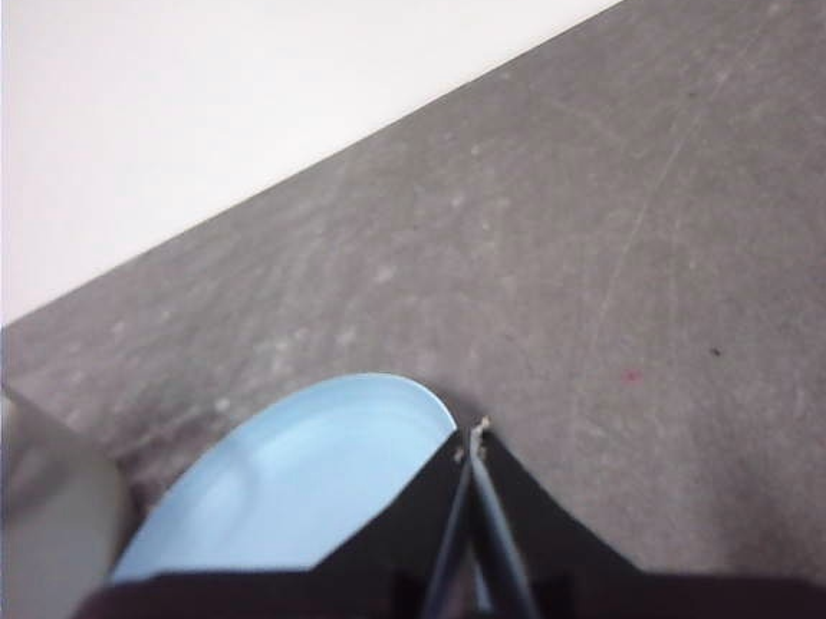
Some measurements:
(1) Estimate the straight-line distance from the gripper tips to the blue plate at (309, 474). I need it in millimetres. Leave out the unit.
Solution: 236
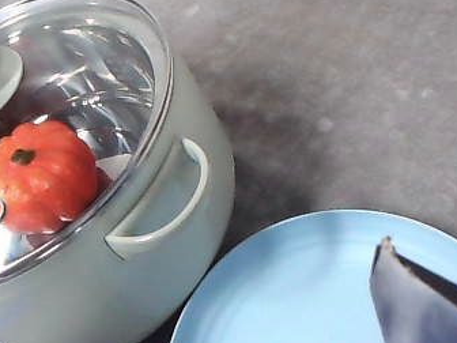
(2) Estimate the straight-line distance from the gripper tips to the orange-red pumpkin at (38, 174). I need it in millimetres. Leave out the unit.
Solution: 273
